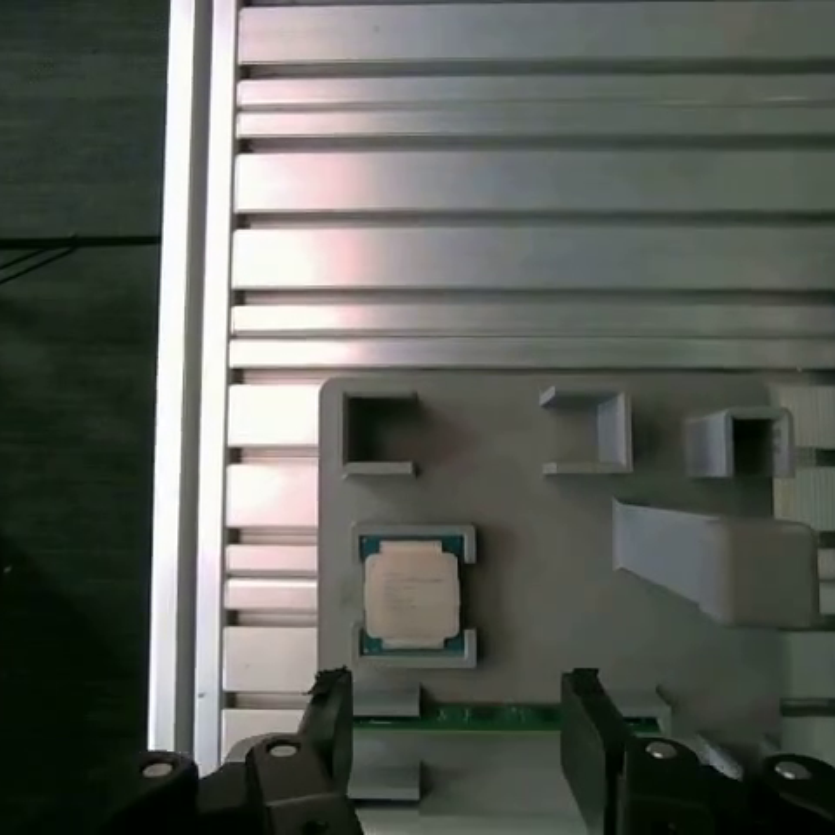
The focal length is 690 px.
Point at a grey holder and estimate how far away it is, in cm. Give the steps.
Pixel: (743, 569)
Endpoints: (709, 616), (720, 517)
Span in the image = √((720 - 709)² + (616 - 517)²) = 100 px
Actual span ≈ 2.8 cm
Depth = focal length × actual span / span in the image = 690 × 2.8 / 100 = 19.3 cm
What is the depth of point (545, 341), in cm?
34.3
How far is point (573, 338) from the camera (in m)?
0.343
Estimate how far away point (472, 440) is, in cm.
33.5
